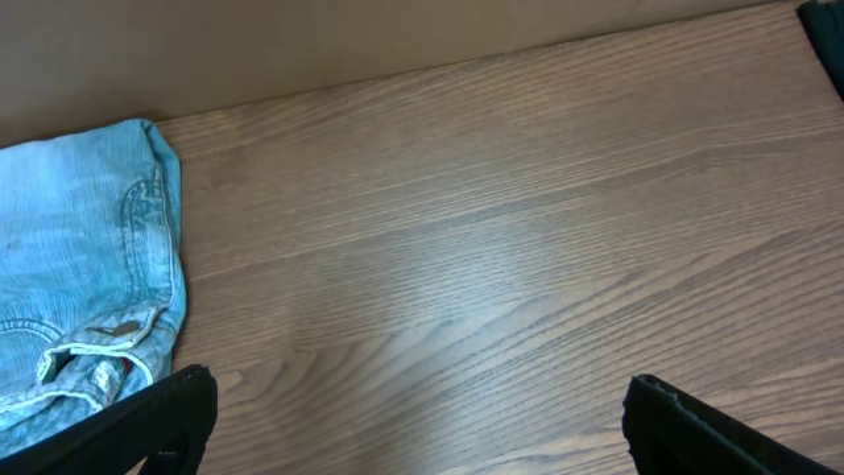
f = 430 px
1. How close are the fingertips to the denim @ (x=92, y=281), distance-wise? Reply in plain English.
14.0 inches, roughly.
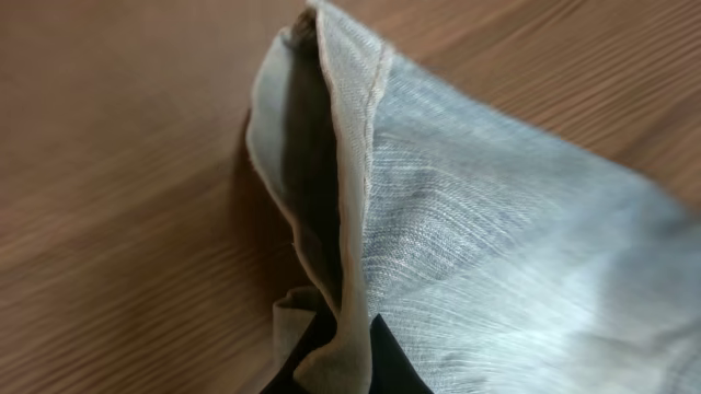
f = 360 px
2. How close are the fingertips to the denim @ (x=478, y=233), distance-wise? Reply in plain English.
5.0 inches, roughly.
